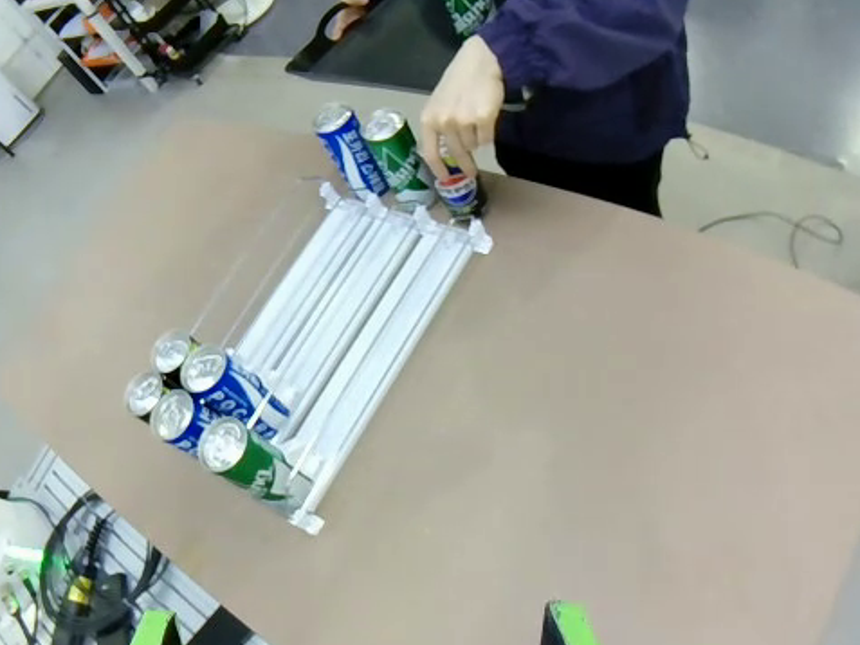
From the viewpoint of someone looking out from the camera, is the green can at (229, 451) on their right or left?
Left
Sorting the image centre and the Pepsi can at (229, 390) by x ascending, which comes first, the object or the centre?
The object
